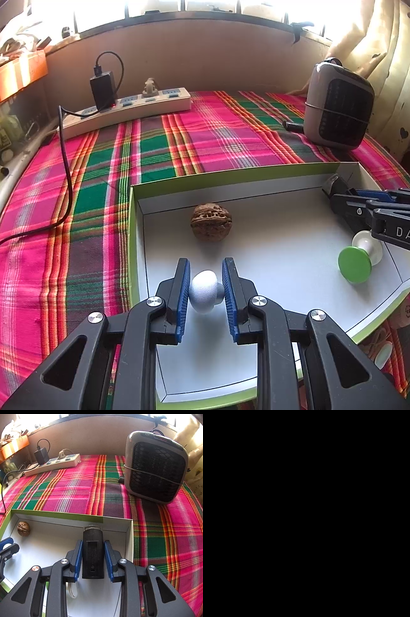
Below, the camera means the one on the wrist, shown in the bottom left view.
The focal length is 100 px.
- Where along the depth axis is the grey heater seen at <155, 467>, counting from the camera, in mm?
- 122 mm
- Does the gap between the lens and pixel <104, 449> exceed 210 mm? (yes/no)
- Yes
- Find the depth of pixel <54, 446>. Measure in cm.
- 36.9 cm
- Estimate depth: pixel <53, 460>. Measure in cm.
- 30.0 cm
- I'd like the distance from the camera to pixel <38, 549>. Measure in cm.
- 12.5 cm
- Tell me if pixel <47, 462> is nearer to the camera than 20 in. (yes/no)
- Yes
